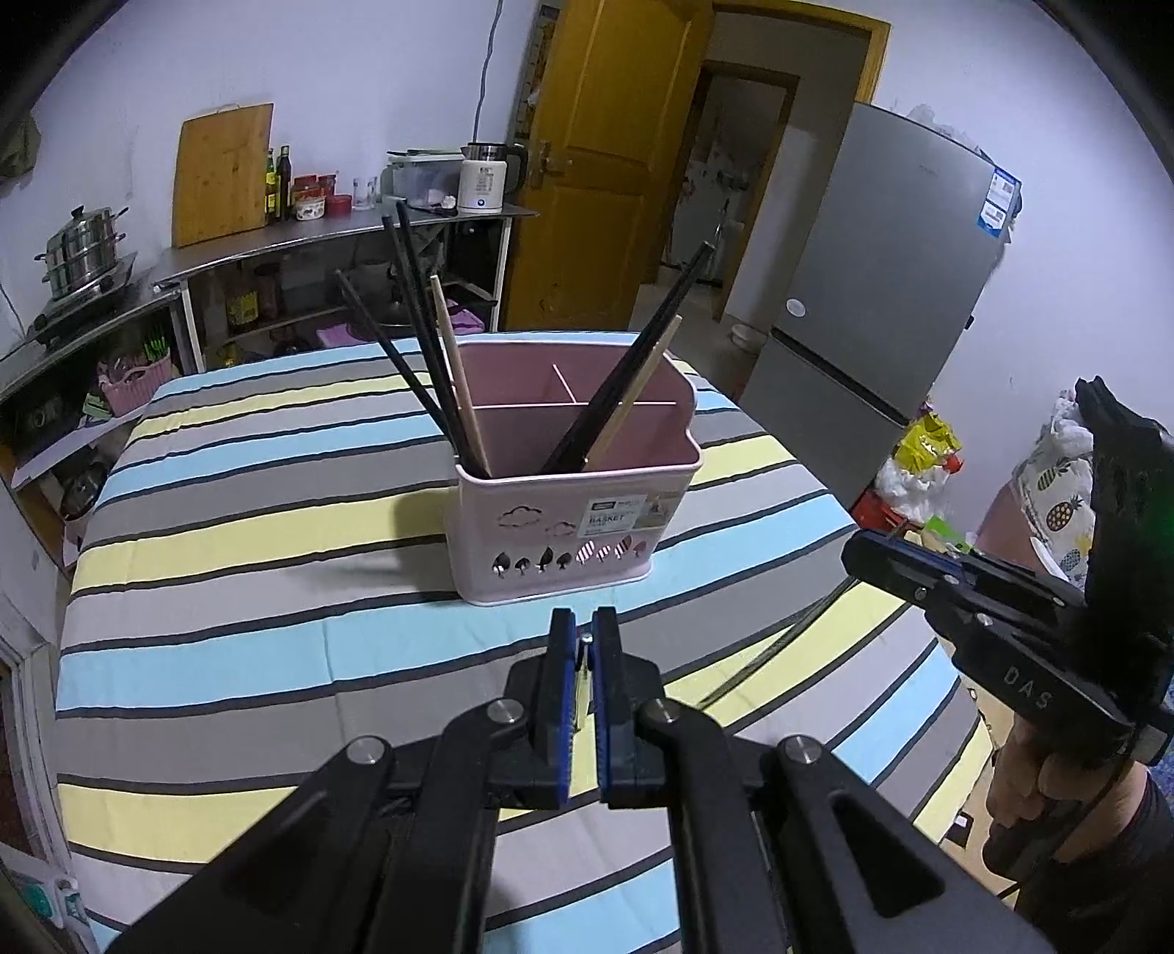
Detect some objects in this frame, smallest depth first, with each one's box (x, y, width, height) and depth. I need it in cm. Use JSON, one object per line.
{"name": "wooden chopstick", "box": [430, 274, 62, 202], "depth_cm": 23.1}
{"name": "pink plastic basket", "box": [445, 339, 256, 266], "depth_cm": 25.7}
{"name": "wooden chopstick", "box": [584, 314, 98, 156], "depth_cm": 26.7}
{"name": "gray refrigerator", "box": [740, 104, 279, 403], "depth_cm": 73.5}
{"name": "red cup", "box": [325, 194, 27, 23], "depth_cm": 104.4}
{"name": "yellow plastic bag", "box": [894, 410, 67, 64], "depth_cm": 107.3}
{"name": "white electric kettle", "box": [457, 142, 71, 72], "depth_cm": 108.8}
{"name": "clear plastic container", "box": [380, 151, 84, 60], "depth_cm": 113.4}

